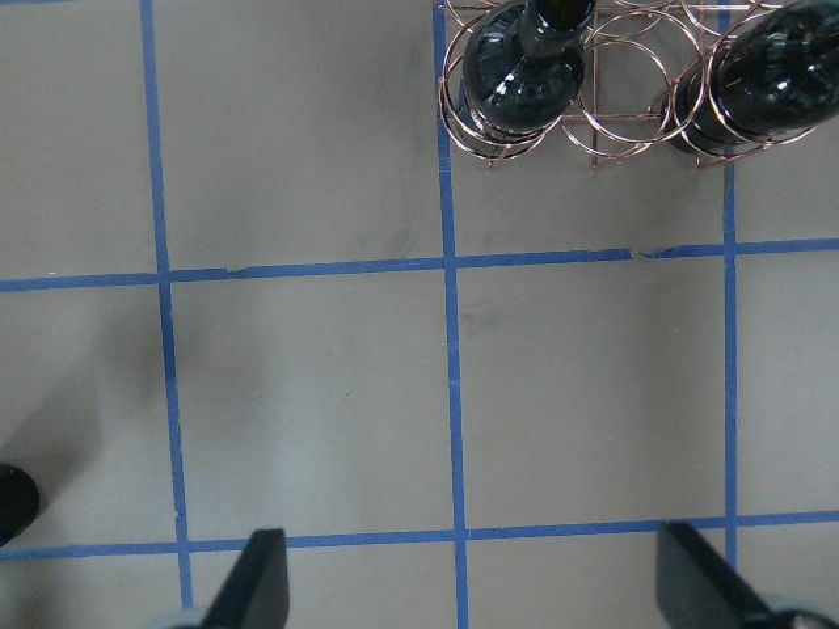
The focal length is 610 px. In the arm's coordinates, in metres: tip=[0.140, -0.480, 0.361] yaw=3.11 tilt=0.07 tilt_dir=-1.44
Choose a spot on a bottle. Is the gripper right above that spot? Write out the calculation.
Bottle: at (522, 55)
Where the gripper would land: (443, 373)
Offset right in the image: about 0.039 m
Offset up in the image: about 0.188 m
Image right, in the arm's axes = (cos(yaw), sin(yaw)) = (cos(3.11), sin(3.11)) = (-1.000, 0.032)
Image up, in the arm's axes = (-sin(yaw), cos(yaw)) = (-0.032, -1.000)
Move = offset right * image right + offset up * image up = 0.039 * (-1.000, 0.032) + 0.188 * (-0.032, -1.000) = (-0.045, -0.187) m
Target = tip + move = (0.140, -0.480) + (-0.045, -0.187) = (0.095, -0.667) m
Length of the move = sqrt((-0.045)^2 + (-0.187)^2) = 0.192 m
Lined up (within 0.02 m)? 0.192 >= 0.02, so no
